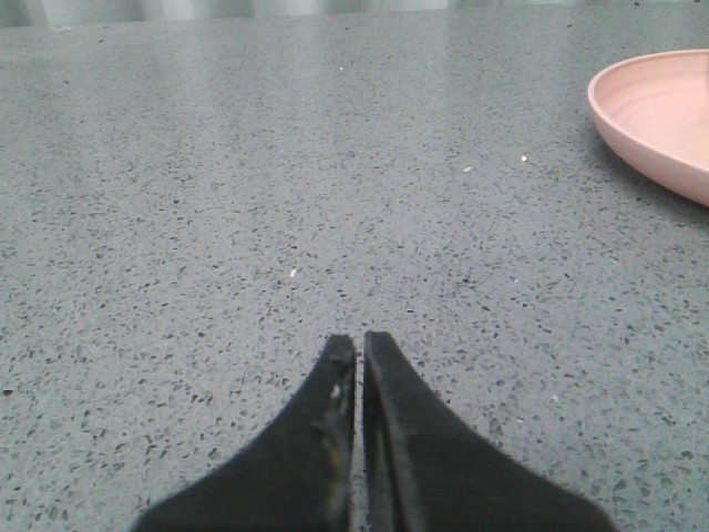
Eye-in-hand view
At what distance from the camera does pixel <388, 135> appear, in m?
Roughly 0.331 metres.

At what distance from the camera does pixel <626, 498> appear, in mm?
About 139 millimetres.

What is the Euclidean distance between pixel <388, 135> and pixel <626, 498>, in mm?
It's about 237 millimetres.

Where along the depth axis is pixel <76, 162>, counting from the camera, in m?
Its depth is about 0.320 metres.

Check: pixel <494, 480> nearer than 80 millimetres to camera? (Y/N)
Y.

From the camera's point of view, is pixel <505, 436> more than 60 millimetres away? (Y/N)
Y.

